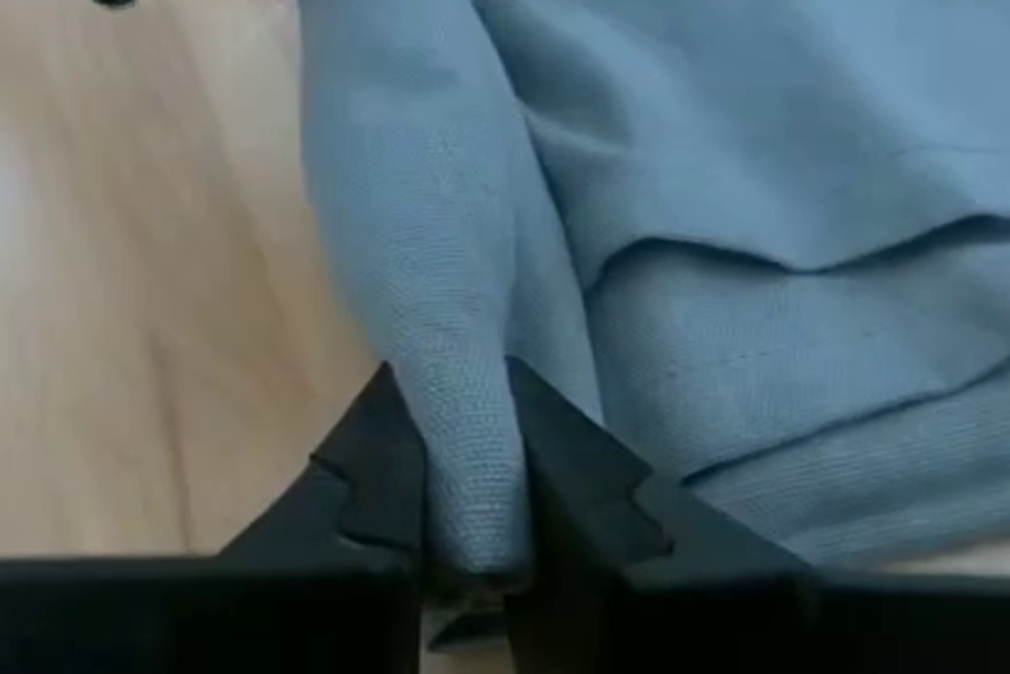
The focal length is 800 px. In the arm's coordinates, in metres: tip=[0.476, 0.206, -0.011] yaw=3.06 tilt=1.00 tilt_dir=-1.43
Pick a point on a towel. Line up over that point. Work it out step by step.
Towel: pixel (878, 106)
Where the gripper would land: (467, 391)
Error right in the image ≈ 0.063 m
Error up in the image ≈ 0.035 m
Image right, in the arm's axes = (cos(yaw), sin(yaw)) = (cos(3.06), sin(3.06)) = (-0.997, 0.082)
Image up, in the arm's axes = (-sin(yaw), cos(yaw)) = (-0.082, -0.997)
Move = error right · image right + error up · image up = 0.063 · (-0.997, 0.082) + 0.035 · (-0.082, -0.997) = (-0.066, -0.030) m
New position = tip + move = (0.476, 0.206) + (-0.066, -0.030) = (0.410, 0.176) m
Length of the move = √((-0.066)² + (-0.030)²) = 0.072 m
Lined up before moving (within 0.02 m)? 0.072 ≥ 0.02, so no
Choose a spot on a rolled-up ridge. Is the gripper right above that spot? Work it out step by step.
Rolled-up ridge: pixel (449, 435)
Where the gripper would land: (467, 391)
Error right in the image ≈ 0.004 m
Error up in the image ≈ -0.016 m
Image right, in the arm's axes = (cos(yaw), sin(yaw)) = (cos(3.06), sin(3.06)) = (-0.997, 0.082)
Image up, in the arm's axes = (-sin(yaw), cos(yaw)) = (-0.082, -0.997)
Move = error right · image right + error up · image up = 0.004 · (-0.997, 0.082) + (-0.016) · (-0.082, -0.997) = (-0.003, 0.016) m
New position = tip + move = (0.476, 0.206) + (-0.003, 0.016) = (0.473, 0.222) m
Length of the move = √((-0.003)² + 0.016²) = 0.016 m
Lined up (within 0.02 m)? 0.016 < 0.02, so yes
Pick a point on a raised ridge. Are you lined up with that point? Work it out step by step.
Raised ridge: pixel (400, 133)
Where the gripper would land: (467, 391)
Error right in the image ≈ 0.000 m
Error up in the image ≈ 0.025 m
Image right, in the arm's axes = (cos(yaw), sin(yaw)) = (cos(3.06), sin(3.06)) = (-0.997, 0.082)
Image up, in the arm's axes = (-sin(yaw), cos(yaw)) = (-0.082, -0.997)
Move = error right · image right + error up · image up = 0.000 · (-0.997, 0.082) + 0.025 · (-0.082, -0.997) = (-0.002, -0.025) m
New position = tip + move = (0.476, 0.206) + (-0.002, -0.025) = (0.474, 0.181) m
Length of the move = √((-0.002)² + (-0.025)²) = 0.025 m
Lined up (within 0.02 m)? 0.025 ≥ 0.02, so no
